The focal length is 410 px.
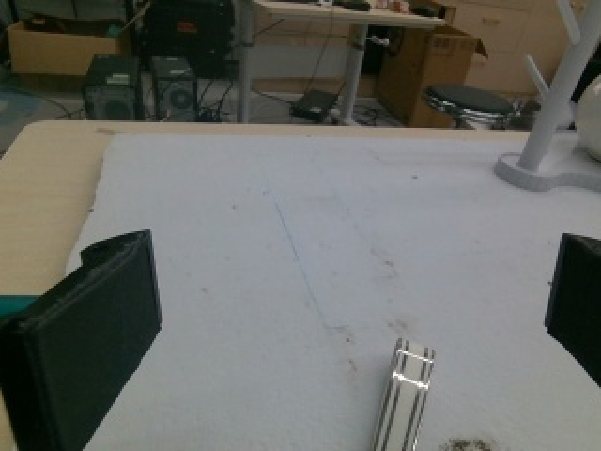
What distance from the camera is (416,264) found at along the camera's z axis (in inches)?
10.87

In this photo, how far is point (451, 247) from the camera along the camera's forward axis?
0.974ft

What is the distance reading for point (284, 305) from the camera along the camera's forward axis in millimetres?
231

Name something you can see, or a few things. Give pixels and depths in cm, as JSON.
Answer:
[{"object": "silver metal clip", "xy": [404, 393], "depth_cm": 16.8}]

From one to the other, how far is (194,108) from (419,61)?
1333mm

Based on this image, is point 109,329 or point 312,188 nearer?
point 109,329

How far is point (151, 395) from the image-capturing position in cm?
17.8

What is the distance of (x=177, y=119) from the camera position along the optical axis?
1.612 m

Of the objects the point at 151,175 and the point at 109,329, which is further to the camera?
the point at 151,175

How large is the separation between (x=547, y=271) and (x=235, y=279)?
0.721ft

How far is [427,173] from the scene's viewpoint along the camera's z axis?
39.6cm

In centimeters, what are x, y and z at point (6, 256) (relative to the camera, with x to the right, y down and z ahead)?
(-19.0, 2.0, 26.6)

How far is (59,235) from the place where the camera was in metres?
0.288

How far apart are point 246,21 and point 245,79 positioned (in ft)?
0.780

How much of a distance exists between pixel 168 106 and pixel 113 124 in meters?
1.217

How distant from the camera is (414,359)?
0.181 meters

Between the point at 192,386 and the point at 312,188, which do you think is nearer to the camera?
the point at 192,386

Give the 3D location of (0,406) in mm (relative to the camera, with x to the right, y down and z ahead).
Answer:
(-125, 76, 172)
